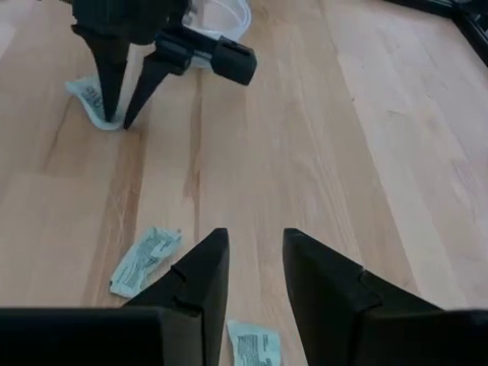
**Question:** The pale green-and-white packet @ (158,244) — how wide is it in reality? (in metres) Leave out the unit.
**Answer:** 0.023

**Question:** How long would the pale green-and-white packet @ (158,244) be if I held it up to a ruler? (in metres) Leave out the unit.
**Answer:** 0.056

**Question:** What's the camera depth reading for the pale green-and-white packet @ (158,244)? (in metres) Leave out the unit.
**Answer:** 0.230

